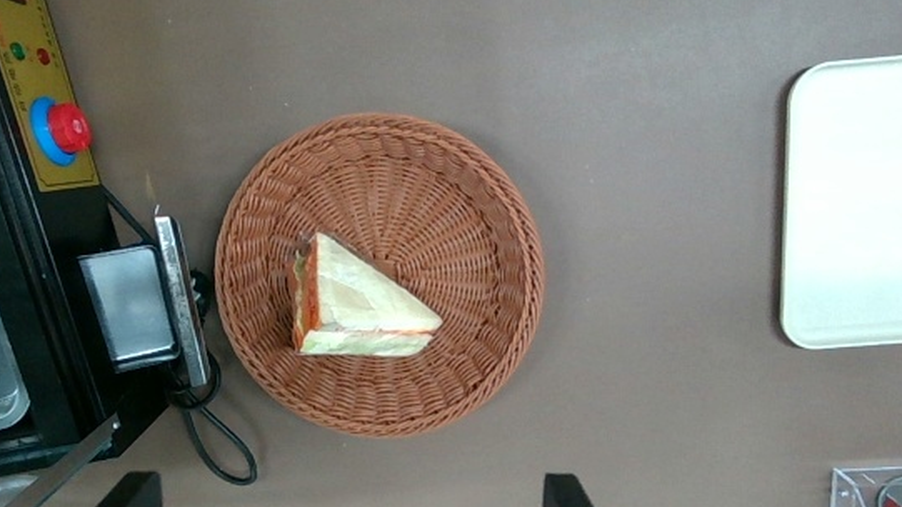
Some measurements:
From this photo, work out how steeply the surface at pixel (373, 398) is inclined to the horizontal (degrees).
50

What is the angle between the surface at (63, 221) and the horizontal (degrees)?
88

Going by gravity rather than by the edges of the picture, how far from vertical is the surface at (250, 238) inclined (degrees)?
33

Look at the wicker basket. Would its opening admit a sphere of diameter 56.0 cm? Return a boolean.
false

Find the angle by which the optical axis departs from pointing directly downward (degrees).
10

